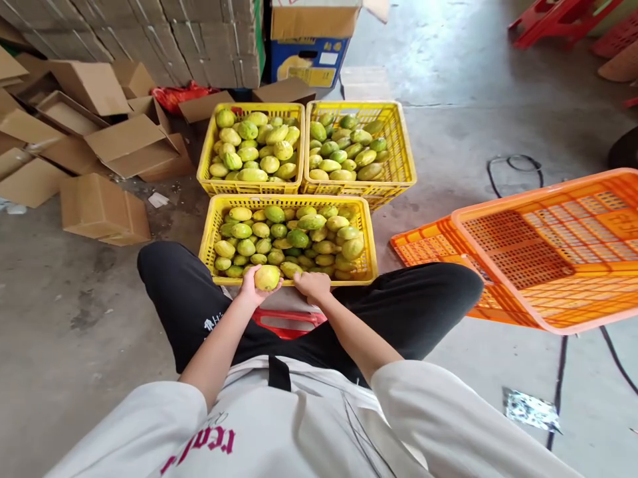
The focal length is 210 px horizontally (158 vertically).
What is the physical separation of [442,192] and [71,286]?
1715mm

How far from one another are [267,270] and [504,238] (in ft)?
3.447

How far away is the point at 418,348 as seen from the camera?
399 millimetres

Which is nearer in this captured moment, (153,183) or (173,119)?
(153,183)

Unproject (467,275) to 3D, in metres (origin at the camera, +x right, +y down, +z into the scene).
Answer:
(0.250, 0.087, 0.455)

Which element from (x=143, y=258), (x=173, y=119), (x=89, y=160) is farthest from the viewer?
(x=173, y=119)

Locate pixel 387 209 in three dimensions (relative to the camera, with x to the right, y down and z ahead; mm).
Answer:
(267, -162, 989)

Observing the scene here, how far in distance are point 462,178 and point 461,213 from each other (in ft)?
1.988

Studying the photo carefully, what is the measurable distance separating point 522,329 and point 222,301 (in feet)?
3.579

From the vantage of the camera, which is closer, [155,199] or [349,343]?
[349,343]

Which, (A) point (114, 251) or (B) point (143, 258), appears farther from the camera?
(A) point (114, 251)

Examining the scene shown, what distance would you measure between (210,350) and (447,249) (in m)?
0.725

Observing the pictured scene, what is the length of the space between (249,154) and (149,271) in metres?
0.586

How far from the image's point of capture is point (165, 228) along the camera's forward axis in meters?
0.761

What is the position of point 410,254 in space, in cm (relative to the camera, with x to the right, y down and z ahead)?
(31.0, 7.7, 87.2)

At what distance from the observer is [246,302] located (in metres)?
0.389

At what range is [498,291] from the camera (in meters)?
0.666

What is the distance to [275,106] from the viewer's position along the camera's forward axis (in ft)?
2.562

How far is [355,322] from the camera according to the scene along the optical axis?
0.391m

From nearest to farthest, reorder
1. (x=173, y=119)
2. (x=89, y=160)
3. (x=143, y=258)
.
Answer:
(x=143, y=258) → (x=89, y=160) → (x=173, y=119)

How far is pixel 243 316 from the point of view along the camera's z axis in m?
0.373

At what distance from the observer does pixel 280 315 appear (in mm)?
662

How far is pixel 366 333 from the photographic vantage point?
0.372m
